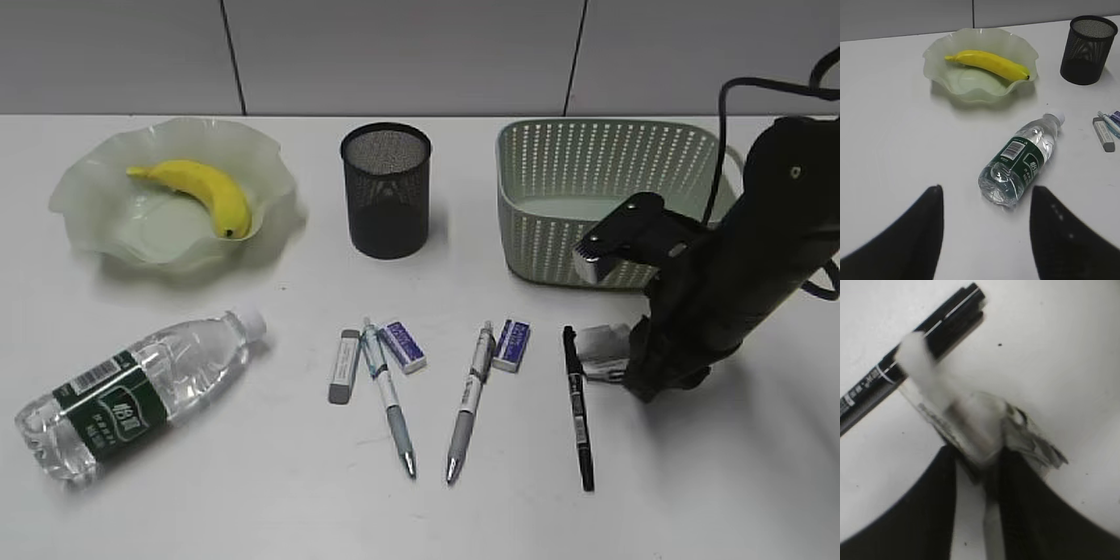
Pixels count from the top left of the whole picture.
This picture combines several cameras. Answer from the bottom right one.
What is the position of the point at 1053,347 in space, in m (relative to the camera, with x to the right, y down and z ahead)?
(0.030, -0.029, 0.115)

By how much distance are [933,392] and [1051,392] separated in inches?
1.91

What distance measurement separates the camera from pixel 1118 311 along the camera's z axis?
0.112m

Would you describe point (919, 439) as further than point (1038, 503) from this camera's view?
Yes

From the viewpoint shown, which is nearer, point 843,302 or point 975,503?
point 843,302

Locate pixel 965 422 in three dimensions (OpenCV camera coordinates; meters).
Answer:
(-0.006, 0.001, 0.112)

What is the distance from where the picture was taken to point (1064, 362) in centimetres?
11.6

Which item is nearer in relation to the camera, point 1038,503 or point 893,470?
point 1038,503

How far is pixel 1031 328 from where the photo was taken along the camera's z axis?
0.370 ft

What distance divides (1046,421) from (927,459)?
0.176 feet

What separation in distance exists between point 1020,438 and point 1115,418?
43 millimetres

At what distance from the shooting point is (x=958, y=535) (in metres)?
0.134

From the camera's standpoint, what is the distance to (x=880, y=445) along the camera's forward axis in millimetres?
123

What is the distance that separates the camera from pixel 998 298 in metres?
0.110

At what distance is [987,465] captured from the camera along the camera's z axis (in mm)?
117

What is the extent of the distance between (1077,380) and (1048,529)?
2.79 inches

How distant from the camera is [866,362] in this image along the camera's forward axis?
0.115 meters
